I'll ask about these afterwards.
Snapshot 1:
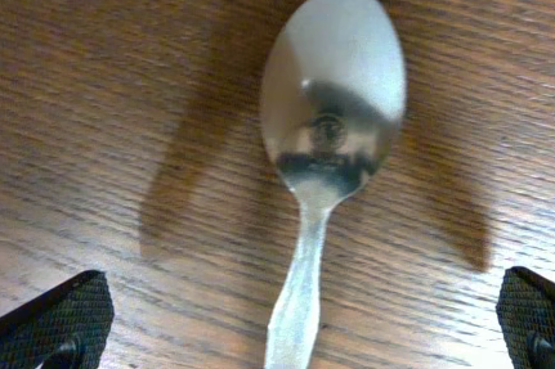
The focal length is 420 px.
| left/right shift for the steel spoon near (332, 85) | 0.6 centimeters right |
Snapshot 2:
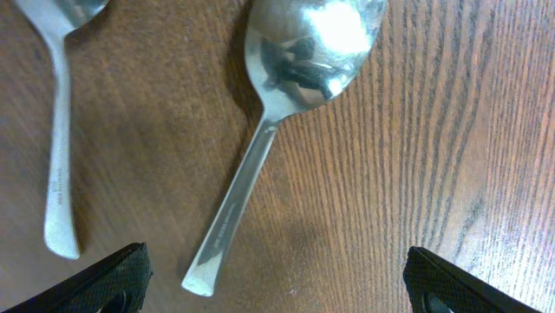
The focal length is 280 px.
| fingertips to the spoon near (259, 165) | 4.5 centimeters |
